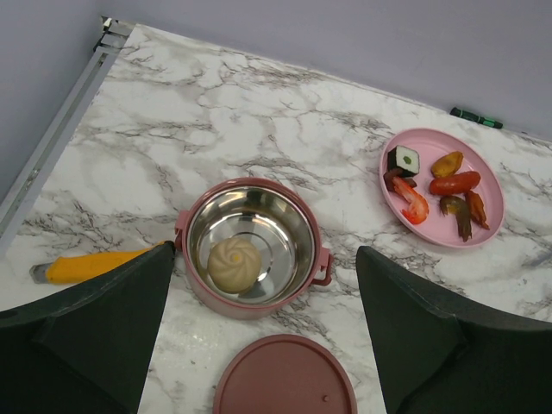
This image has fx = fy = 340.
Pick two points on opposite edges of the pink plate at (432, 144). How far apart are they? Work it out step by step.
Real size ≈ 19.7 cm
Edge pixels: (391, 139), (490, 238)
Size in the image = √((490 - 391)² + (238 - 139)²) = 140 px
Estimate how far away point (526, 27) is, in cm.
46.9
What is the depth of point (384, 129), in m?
0.548
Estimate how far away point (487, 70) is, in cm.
53.3
